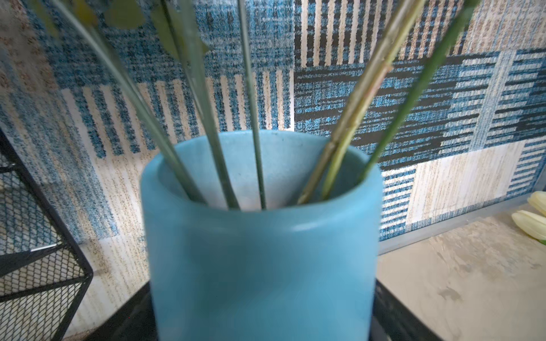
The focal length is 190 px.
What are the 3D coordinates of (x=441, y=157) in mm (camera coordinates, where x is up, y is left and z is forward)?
(12, -296, 315)

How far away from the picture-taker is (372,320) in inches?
2.44

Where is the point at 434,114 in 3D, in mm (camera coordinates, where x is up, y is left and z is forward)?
(70, -256, 283)

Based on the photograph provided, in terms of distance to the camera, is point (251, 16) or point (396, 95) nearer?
point (251, 16)

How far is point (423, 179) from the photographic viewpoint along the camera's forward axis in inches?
12.59

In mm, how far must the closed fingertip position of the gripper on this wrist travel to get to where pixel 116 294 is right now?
246

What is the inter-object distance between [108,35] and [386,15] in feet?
0.912

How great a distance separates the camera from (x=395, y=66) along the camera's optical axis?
23.9 cm

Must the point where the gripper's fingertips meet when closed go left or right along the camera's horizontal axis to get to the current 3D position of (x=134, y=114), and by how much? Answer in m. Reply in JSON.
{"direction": "left", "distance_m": 0.121}

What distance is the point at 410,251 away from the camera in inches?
11.25

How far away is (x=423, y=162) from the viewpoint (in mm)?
308

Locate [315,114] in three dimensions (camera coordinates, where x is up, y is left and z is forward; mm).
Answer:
(57, -64, 232)

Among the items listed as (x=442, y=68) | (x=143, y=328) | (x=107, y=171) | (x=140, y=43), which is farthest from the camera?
(x=442, y=68)

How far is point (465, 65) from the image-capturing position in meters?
0.267

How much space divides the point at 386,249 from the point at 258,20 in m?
0.343

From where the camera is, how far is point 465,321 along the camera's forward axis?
0.670 feet

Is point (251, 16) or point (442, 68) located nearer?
point (251, 16)

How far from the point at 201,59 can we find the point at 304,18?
11.0 centimetres

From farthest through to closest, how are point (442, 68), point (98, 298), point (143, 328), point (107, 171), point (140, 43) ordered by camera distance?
point (442, 68), point (98, 298), point (107, 171), point (140, 43), point (143, 328)

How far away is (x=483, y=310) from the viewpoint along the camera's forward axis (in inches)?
8.35

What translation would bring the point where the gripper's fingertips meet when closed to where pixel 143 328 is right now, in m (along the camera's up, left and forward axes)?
(0.007, 0.033, -0.039)

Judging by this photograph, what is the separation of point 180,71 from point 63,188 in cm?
15.6

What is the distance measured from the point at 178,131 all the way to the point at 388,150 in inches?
11.23

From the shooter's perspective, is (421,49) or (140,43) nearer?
(140,43)

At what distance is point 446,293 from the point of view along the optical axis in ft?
0.756

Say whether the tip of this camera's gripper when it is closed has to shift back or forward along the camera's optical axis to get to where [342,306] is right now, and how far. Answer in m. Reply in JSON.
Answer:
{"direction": "back", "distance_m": 0.040}

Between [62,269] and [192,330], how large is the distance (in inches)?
8.65
